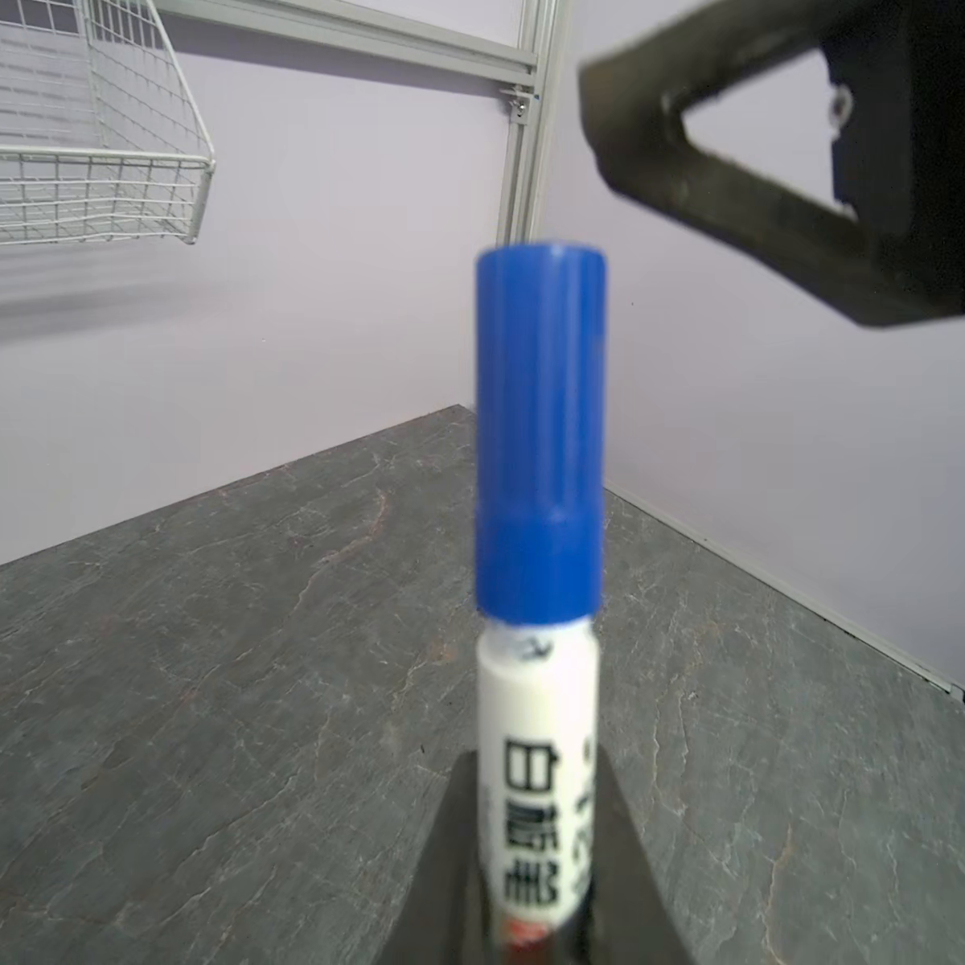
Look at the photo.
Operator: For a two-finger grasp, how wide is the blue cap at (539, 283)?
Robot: I'd say 1.2 cm.
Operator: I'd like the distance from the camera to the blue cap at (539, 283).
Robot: Approximately 5.0 cm.
